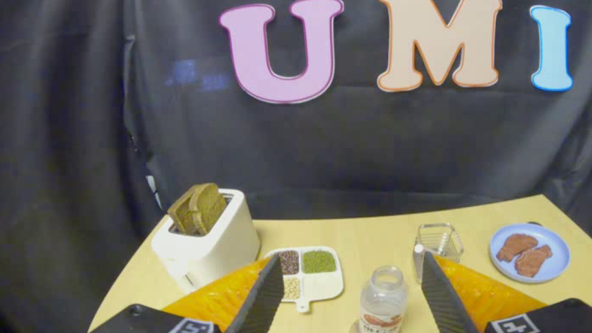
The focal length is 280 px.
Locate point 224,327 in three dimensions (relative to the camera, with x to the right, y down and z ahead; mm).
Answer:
(-30, 66, 84)

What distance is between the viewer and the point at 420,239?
0.48 meters

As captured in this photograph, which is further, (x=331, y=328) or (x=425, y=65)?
(x=425, y=65)

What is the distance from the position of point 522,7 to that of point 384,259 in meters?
0.83

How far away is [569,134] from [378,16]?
0.73 metres

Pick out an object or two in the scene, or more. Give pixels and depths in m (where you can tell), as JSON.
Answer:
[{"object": "bottle", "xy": [382, 305], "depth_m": 0.275}, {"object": "white toaster", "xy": [207, 240], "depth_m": 0.405}, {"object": "clear cup", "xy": [439, 245]}, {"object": "blue plate", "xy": [529, 253], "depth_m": 0.402}]

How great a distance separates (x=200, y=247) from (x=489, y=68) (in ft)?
2.54

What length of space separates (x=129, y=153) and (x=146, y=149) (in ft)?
0.20

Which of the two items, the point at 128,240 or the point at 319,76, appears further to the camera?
the point at 128,240

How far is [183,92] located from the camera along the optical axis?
27.99 inches

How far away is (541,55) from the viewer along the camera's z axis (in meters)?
0.50

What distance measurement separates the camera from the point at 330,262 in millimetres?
517

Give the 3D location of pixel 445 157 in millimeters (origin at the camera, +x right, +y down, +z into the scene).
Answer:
(399, -24, 682)

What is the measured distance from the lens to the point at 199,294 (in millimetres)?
106

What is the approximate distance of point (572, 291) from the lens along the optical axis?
284mm

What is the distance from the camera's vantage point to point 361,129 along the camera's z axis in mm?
686

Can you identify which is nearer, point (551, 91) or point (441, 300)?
point (441, 300)

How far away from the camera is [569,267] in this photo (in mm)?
338
